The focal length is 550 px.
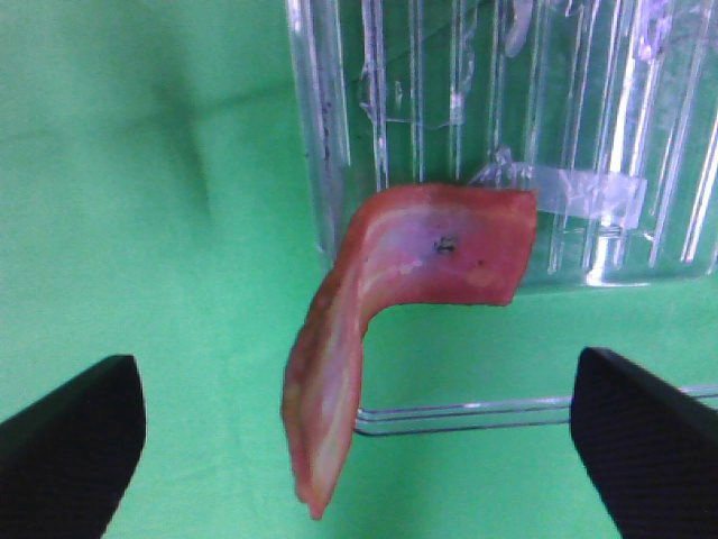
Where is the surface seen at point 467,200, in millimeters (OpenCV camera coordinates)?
(33, -13, 167)

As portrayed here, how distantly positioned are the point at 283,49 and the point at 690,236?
0.459 ft

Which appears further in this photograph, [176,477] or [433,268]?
[176,477]

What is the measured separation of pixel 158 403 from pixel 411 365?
9.8 centimetres

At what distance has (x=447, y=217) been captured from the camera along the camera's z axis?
0.169m

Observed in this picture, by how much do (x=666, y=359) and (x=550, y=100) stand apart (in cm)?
11.7

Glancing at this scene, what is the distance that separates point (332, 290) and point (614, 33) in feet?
0.342

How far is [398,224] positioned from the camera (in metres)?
0.167

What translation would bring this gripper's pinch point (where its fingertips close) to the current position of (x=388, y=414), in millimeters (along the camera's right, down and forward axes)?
(13, 36, 100)

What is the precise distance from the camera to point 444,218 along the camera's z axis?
0.556 feet

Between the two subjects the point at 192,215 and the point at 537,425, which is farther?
the point at 537,425

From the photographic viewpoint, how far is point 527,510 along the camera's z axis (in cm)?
25.4

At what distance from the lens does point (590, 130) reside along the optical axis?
6.37 inches

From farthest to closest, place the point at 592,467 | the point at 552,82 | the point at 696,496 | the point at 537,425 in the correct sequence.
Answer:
the point at 537,425 > the point at 552,82 > the point at 592,467 > the point at 696,496

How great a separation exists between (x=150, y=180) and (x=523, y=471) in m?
0.191

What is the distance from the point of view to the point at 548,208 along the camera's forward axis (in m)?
0.173

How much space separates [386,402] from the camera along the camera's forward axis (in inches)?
8.55

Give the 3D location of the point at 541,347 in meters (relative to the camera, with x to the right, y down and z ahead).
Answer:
(0.068, 0.038, 0.205)

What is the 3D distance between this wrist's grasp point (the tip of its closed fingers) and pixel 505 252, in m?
0.075

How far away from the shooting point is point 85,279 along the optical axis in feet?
0.606

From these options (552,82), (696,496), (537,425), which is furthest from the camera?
(537,425)

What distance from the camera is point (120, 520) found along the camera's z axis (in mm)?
249

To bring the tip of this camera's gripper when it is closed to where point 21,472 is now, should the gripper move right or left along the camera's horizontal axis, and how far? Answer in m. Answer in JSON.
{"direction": "left", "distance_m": 0.047}

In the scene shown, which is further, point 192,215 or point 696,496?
point 192,215

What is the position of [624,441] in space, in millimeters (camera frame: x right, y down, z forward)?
(49, 36, 102)

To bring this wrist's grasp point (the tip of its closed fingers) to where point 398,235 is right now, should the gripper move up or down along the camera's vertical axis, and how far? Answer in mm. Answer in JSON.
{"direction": "up", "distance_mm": 35}

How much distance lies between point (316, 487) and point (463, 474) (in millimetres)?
149
